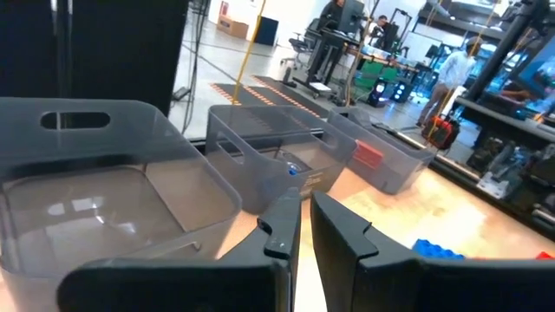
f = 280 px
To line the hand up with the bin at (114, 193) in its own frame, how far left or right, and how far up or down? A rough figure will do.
Left 18 centimeters; down 8 centimeters

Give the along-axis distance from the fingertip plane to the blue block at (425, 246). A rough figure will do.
20 centimeters

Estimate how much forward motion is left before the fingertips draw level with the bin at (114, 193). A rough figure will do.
16 centimeters

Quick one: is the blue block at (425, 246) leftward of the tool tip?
No

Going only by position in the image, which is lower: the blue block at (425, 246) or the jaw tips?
The blue block at (425, 246)

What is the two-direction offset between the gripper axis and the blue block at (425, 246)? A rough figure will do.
Right 18 centimeters; down 17 centimeters

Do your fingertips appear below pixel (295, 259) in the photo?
No

